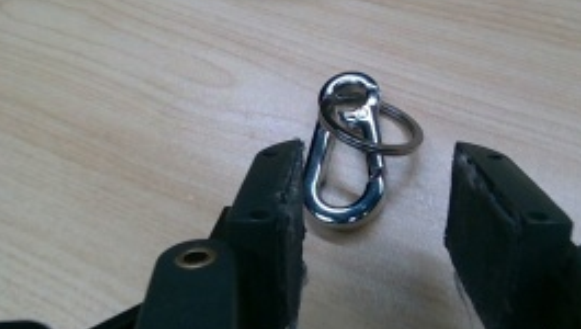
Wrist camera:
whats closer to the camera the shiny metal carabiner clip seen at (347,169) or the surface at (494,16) The shiny metal carabiner clip seen at (347,169) sits closer.
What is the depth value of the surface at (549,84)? 13.8 cm.
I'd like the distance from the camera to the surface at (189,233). It's 13.4 cm away.
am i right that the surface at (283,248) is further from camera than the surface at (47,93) no
